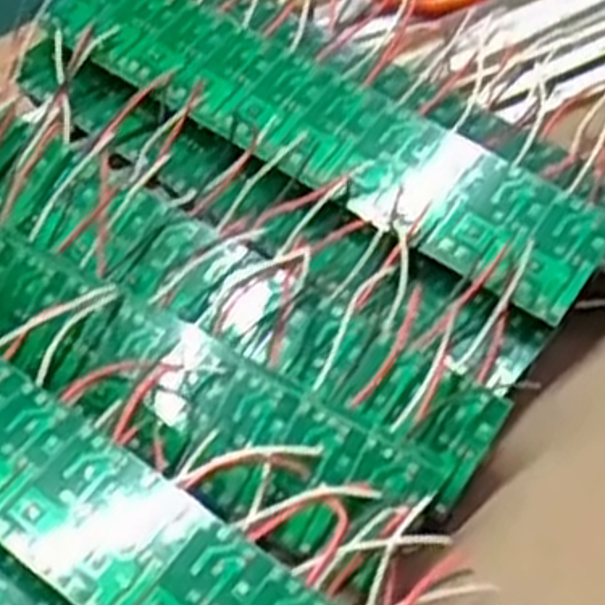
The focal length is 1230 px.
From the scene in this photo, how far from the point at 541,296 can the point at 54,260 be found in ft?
0.47

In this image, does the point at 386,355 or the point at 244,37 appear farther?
the point at 244,37

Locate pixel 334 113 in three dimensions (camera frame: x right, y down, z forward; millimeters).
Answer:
(10, -60, 388)

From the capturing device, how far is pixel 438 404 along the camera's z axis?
34.1cm

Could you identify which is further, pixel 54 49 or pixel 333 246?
pixel 54 49

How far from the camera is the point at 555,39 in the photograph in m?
0.44

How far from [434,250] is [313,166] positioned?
48 mm

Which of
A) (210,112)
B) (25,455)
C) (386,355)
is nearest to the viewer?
(25,455)

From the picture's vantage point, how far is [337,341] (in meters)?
0.35

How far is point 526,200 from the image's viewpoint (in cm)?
36.7

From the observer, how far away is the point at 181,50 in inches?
15.98

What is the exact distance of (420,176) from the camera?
14.74 inches

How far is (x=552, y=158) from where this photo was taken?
391 mm

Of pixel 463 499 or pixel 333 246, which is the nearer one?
pixel 463 499

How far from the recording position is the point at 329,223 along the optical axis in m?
0.38

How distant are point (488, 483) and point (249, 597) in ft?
0.27

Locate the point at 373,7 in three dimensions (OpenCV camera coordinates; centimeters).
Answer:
(2.6, -10.6, 43.7)

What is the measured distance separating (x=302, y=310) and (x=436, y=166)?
61 mm

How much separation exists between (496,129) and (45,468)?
0.602ft

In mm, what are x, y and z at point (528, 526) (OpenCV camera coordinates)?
(59, 58, 331)

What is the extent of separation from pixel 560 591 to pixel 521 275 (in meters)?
0.09

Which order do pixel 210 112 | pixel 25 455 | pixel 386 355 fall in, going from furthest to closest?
pixel 210 112
pixel 386 355
pixel 25 455

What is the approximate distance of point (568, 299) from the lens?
0.35 metres
